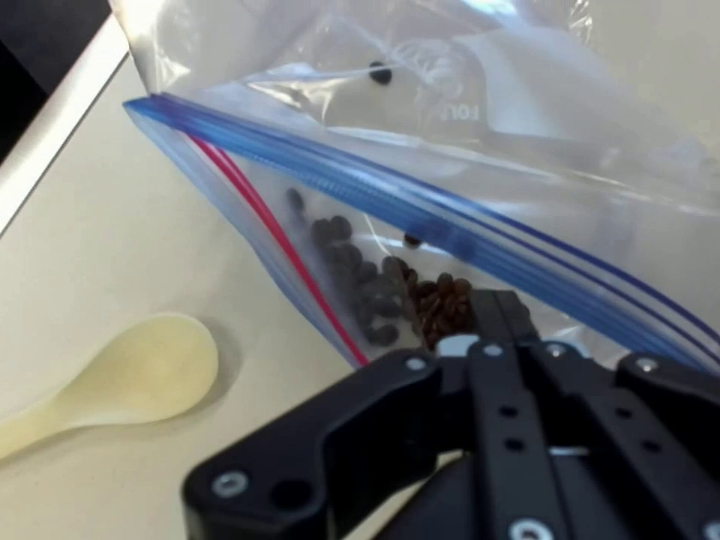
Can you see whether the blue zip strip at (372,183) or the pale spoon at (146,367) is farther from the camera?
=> the pale spoon
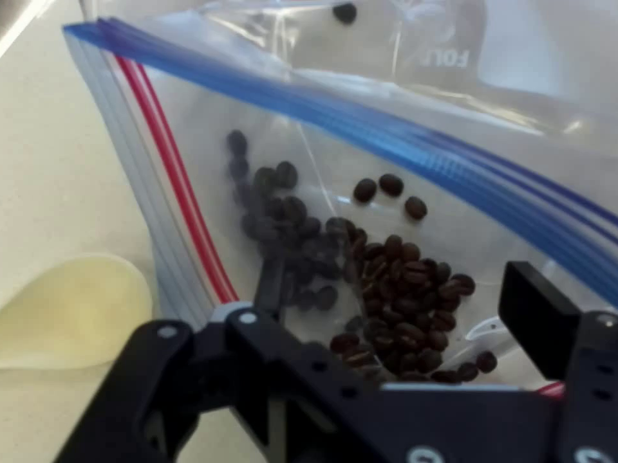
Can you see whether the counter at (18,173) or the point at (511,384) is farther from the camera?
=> the point at (511,384)
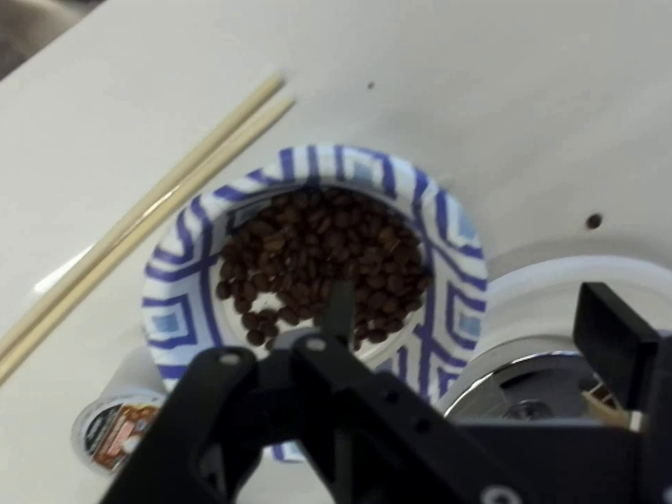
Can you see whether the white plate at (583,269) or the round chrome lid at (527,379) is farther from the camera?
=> the round chrome lid
